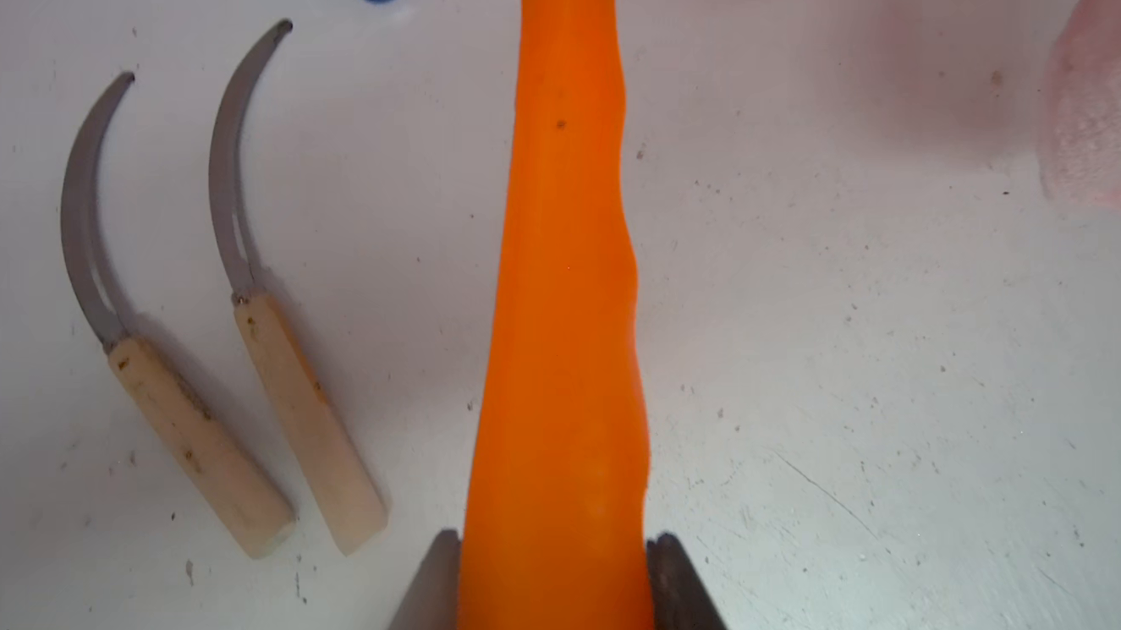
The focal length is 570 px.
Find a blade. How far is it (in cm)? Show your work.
Pixel: (78, 213)
Opposite edges: (92, 329), (98, 99)
Apparent size = √((98 − 92)² + (329 − 99)²) = 230 px
Real size ≈ 13.6 cm
Distance = focal length × real size ÷ apparent size = 570 × 13.6 ÷ 230 = 33.7 cm
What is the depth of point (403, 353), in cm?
29.1
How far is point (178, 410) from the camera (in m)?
0.27
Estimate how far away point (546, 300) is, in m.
0.09
